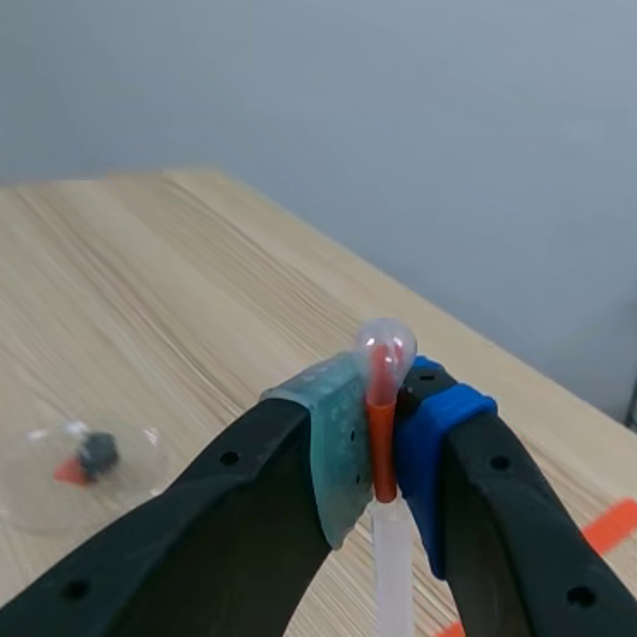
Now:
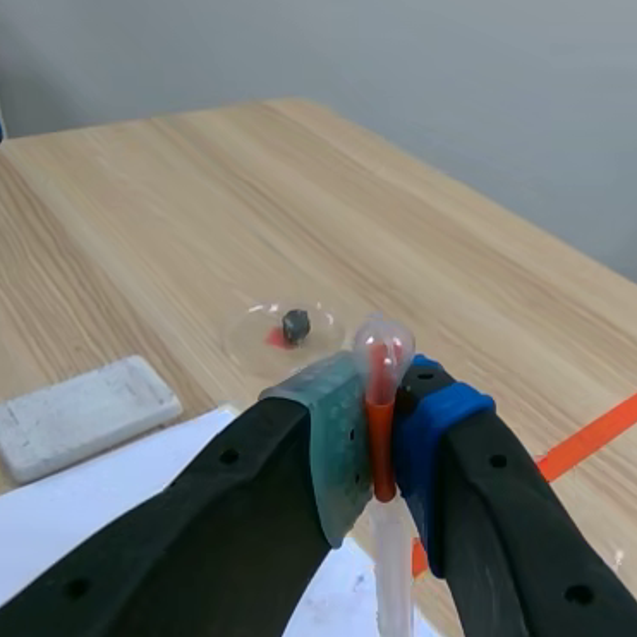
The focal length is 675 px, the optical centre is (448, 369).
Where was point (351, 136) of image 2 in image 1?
[253, 210]
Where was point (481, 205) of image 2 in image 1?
[391, 291]
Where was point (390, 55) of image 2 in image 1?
[318, 125]
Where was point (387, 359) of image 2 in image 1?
moved
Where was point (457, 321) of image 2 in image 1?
hidden
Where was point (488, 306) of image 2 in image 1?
hidden
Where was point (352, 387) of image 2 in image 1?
on the gripper
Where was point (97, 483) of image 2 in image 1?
out of view
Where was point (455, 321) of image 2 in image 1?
hidden
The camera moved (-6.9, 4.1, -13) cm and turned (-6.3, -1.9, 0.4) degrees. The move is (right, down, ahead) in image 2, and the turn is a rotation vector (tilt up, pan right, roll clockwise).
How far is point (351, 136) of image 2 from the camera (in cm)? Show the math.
In image 1: (253, 210)
Lens distortion: small
Corrected for the turn = (253, 210) rotated by (6.3, 1.9, -0.4) degrees = (270, 132)
Shift in x = 270 - 351 = -81 px
Pixels from centre = 270 - 448 = -178 px
Depth = (focal length × move right - pixels from centre × move ahead) / shift = (675 × (-6.9) - (-178) × (-13)) / (-81) = (-4657.5 - 2314) / (-81) = -6971.5 / (-81) = 86.1 cm
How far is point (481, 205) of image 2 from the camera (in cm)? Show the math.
In image 1: (391, 291)
Lens distortion: small
Corrected for the turn = (391, 291) rotated by (6.3, 1.9, -0.4) degrees = (412, 215)
Shift in x = 412 - 481 = -69 px
Pixels from centre = 412 - 448 = -36 px
Depth = (focal length × move right - pixels from centre × move ahead) / shift = (675 × (-6.9) - (-36) × (-13)) / (-69) = (-4657.5 - 468) / (-69) = -5125.5 / (-69) = 74.3 cm
